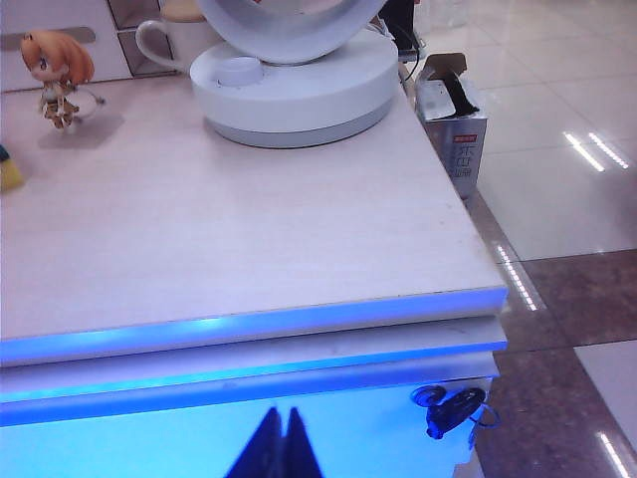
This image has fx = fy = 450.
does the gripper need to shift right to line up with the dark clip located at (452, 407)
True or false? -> True
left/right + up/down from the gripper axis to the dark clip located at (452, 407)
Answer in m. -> Move the gripper 0.089 meters to the right and 0.165 meters down.
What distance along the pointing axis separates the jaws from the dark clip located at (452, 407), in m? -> Estimated 0.133 meters.
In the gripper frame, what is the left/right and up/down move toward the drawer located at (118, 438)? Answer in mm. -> To line the gripper up with the drawer located at (118, 438) in its own frame, it should move 132 millimeters to the left and 193 millimeters down.
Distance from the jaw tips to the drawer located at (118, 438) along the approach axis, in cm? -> The drawer located at (118, 438): 12.5 centimeters.
